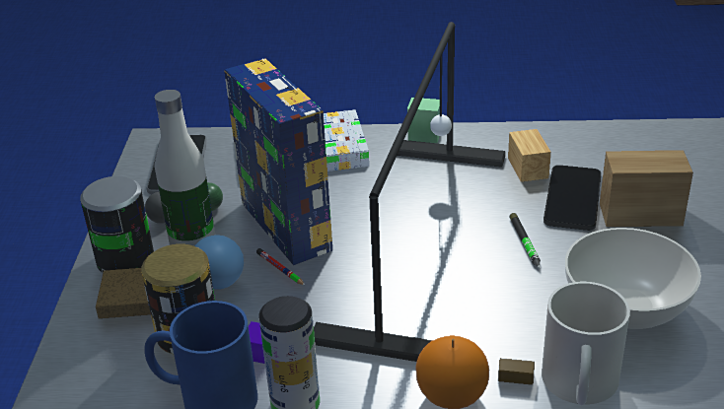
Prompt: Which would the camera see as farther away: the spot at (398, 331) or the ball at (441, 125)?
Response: the ball at (441, 125)

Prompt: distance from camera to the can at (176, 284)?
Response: 105.9 cm

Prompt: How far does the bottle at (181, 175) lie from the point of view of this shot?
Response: 117.8 cm

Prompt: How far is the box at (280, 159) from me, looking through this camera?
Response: 116.2 cm

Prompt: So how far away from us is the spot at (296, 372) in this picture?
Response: 99.0 cm

